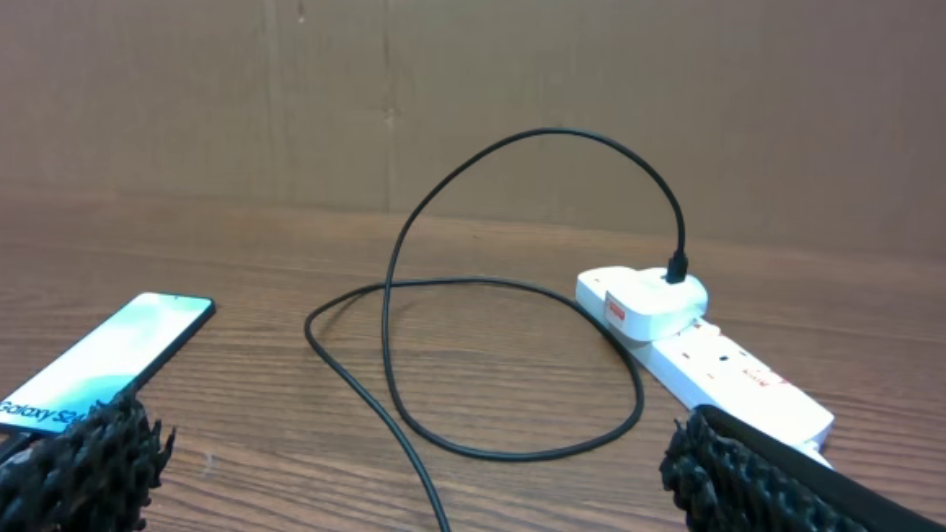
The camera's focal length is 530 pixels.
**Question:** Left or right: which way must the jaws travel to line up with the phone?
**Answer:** left

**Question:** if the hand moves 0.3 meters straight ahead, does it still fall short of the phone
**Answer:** nope

